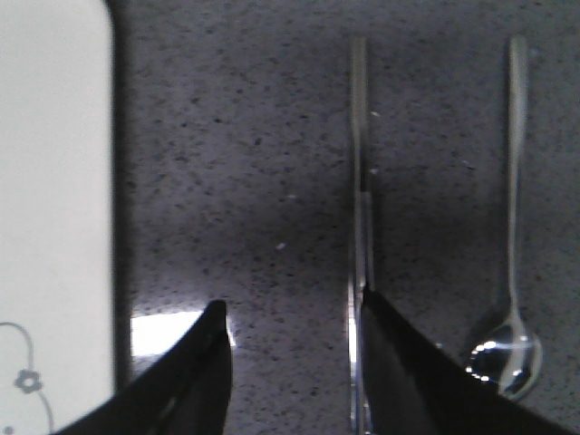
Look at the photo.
Find the depth of the surface at (169, 70).
1: 12 in
2: 8 in
2

How far away does the surface at (235, 265) sit from the point where this was shot?
1: 8 in
2: 14 in
3: 5 in
4: 25 in
1

Tell me the distance from the camera to the surface at (176, 72).
1: 8 in
2: 5 in
1

What's the z-distance of the surface at (371, 48) from the camera?
1: 6 in
2: 9 in
2

